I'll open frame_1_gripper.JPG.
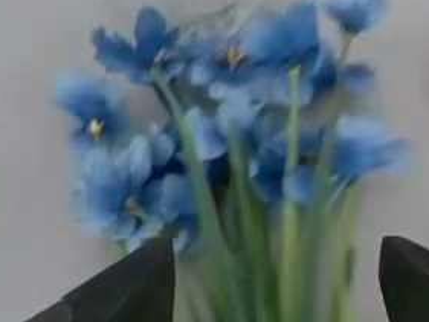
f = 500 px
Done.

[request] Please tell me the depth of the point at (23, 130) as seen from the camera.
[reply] Roughly 207 millimetres.
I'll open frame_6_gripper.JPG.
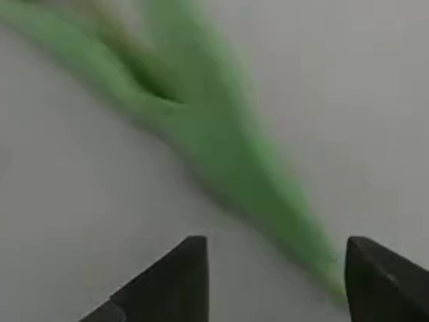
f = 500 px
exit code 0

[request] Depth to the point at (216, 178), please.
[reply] Roughly 128 millimetres.
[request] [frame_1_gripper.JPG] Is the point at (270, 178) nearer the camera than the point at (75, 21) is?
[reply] Yes.
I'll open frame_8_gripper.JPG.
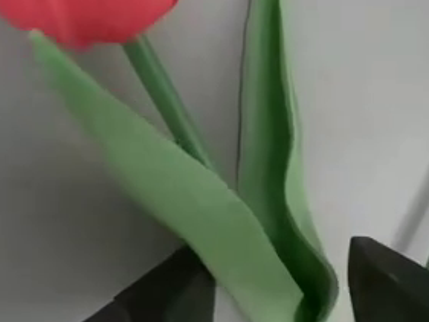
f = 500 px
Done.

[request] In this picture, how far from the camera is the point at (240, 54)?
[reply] Roughly 97 millimetres.
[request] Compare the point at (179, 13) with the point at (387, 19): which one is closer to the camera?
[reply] The point at (179, 13).
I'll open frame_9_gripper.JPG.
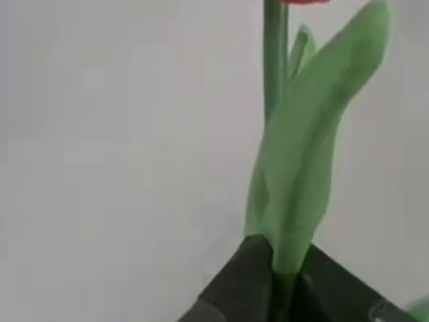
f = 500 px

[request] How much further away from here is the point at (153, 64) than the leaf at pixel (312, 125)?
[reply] Roughly 262 millimetres.
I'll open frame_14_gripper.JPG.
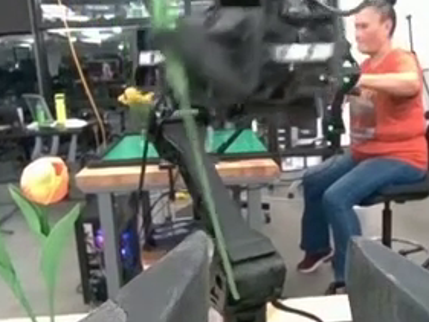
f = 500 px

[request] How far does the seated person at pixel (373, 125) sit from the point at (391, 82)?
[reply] Roughly 216 millimetres.
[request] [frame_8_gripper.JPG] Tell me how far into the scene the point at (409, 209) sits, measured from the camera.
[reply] Roughly 130 millimetres.
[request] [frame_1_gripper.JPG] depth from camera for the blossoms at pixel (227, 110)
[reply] Roughly 174 millimetres.
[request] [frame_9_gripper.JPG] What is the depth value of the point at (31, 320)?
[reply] Roughly 241 millimetres.
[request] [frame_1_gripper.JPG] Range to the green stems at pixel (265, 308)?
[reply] Roughly 162 millimetres.
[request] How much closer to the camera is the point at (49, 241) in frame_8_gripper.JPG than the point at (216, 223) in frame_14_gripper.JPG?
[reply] 493 millimetres.
